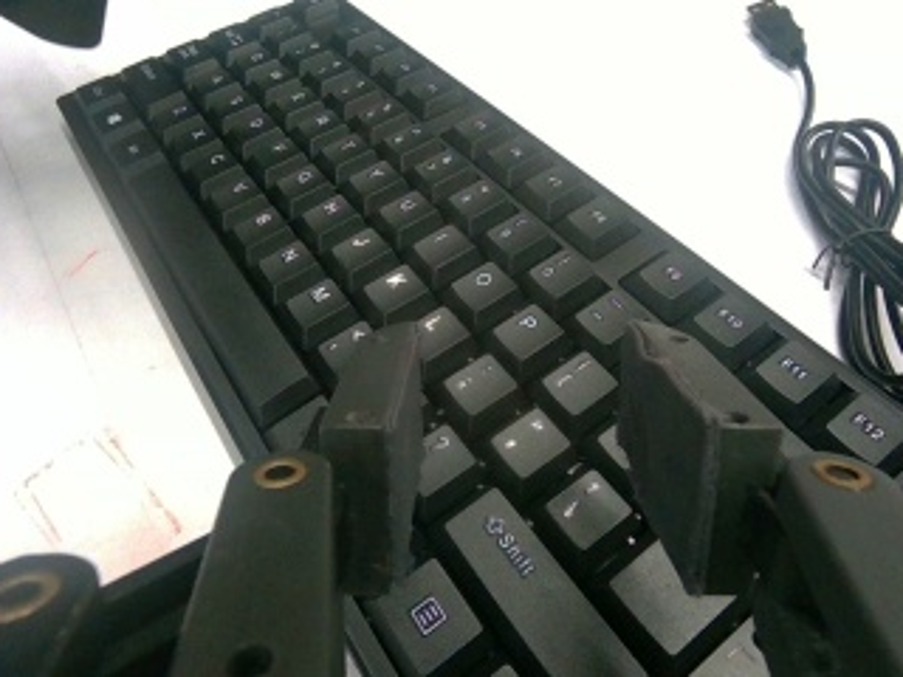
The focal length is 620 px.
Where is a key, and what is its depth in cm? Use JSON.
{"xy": [546, 619], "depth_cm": 11.5}
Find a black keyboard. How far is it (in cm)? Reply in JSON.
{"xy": [342, 204], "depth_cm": 18.6}
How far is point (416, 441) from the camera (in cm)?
9.1
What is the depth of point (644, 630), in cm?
11.3
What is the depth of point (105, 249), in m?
0.210
